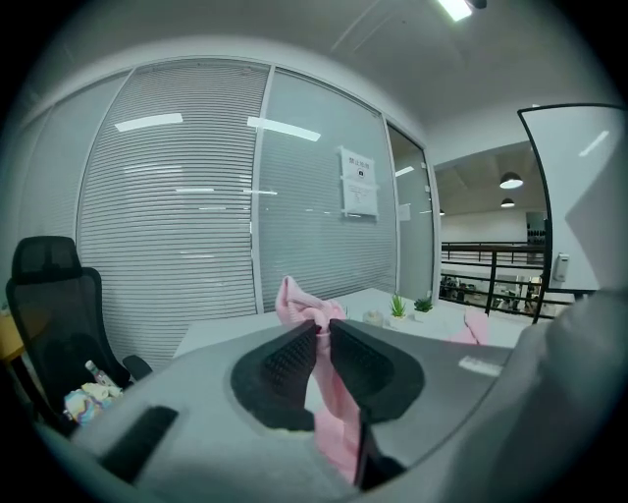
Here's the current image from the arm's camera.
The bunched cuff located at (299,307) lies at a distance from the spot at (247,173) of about 29.7 in.
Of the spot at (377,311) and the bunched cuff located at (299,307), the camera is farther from the spot at (377,311).
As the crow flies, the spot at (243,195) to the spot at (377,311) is 29.6 in.
